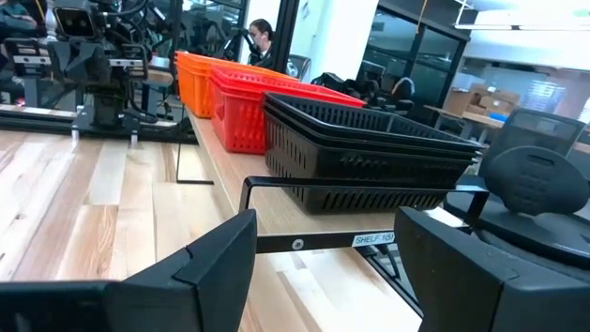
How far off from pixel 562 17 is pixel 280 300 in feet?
20.25

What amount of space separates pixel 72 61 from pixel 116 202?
220mm

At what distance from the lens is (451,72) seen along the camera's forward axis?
17.482ft

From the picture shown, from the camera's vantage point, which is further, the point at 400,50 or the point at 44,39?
the point at 400,50

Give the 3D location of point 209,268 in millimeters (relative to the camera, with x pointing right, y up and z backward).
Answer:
(-18, -22, -65)

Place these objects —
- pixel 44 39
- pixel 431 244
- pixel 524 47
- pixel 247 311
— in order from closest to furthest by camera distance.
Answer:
pixel 431 244, pixel 247 311, pixel 44 39, pixel 524 47

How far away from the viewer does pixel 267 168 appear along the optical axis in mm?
287

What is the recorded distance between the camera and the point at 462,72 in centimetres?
535.2

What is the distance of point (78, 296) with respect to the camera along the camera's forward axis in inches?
1.41

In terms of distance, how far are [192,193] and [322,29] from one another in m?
4.44

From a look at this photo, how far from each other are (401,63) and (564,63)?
234.3 cm

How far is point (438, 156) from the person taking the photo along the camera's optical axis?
23.6cm

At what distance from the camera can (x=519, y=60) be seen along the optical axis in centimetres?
487.3

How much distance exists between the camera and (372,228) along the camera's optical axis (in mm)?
208

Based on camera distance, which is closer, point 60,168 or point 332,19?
point 60,168

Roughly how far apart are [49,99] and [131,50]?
193.6cm

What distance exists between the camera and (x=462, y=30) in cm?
515.0

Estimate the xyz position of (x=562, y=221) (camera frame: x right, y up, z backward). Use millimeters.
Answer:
(666, -139, -740)

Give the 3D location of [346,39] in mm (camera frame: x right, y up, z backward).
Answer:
(764, 1862, -4484)

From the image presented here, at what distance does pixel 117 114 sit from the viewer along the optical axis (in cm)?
66.9

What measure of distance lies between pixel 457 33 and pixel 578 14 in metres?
1.54

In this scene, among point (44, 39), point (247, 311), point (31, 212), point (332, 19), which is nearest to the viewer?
point (247, 311)
